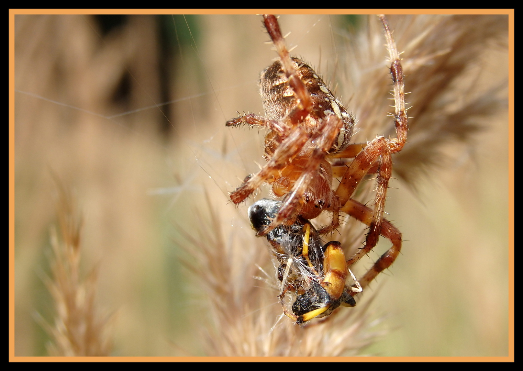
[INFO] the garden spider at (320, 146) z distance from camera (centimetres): 3.3
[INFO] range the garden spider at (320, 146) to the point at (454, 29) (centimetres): 2.3
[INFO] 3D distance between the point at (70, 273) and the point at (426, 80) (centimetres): 4.4
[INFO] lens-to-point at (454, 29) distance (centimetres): 4.2
